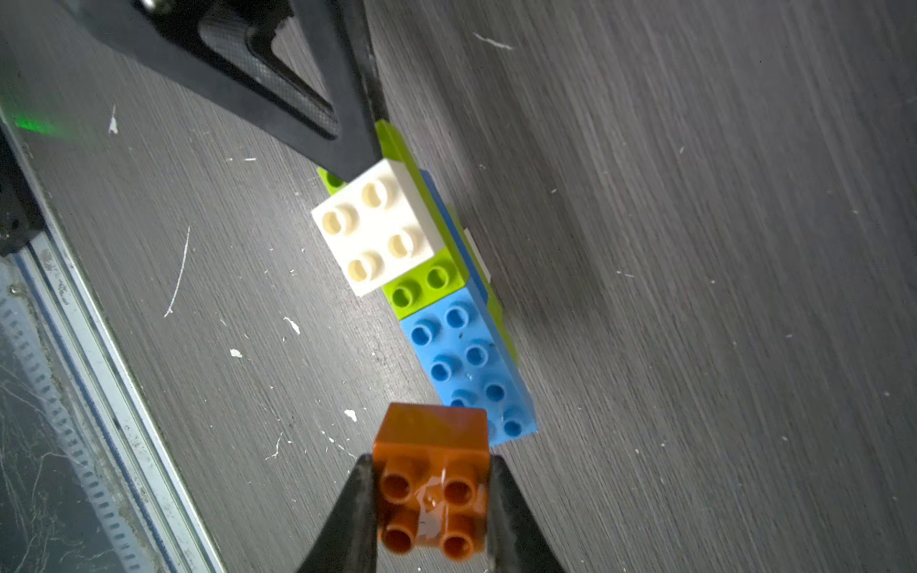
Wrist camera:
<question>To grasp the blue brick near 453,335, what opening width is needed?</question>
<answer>0.031 metres</answer>
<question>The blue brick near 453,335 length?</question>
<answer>0.058 metres</answer>
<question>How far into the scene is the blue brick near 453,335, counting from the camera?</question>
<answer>0.120 metres</answer>
